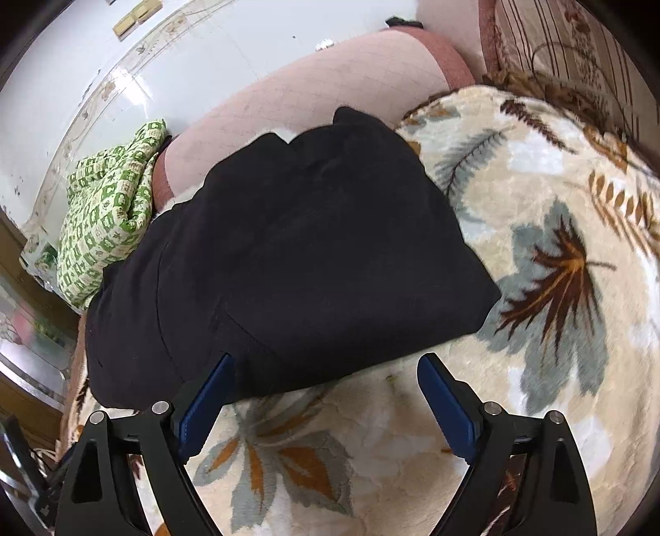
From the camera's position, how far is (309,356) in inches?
5.30

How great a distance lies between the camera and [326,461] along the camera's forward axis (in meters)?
0.141

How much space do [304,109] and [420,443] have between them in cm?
49.9

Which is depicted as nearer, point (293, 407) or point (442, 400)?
point (442, 400)

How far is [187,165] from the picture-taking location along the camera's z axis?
429mm

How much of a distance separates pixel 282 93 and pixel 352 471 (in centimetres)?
55.0

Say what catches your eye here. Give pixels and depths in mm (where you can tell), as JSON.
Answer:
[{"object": "brown patterned headboard", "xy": [569, 45]}, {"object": "pink bolster", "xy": [314, 107], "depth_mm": 381}]

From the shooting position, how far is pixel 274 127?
1.295ft

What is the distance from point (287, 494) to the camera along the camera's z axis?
0.132 metres

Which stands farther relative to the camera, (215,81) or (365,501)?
(215,81)

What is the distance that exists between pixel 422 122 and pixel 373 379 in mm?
427

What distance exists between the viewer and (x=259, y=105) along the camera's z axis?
0.387 m

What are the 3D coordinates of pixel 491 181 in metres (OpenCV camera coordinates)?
(0.171, -0.106, 0.205)

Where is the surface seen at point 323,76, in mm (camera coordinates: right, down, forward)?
(-5, -395, 361)

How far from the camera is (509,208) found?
0.178m

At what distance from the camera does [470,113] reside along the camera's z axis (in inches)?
12.13

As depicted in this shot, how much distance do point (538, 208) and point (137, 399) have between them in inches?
15.50

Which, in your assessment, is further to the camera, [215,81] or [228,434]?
[215,81]
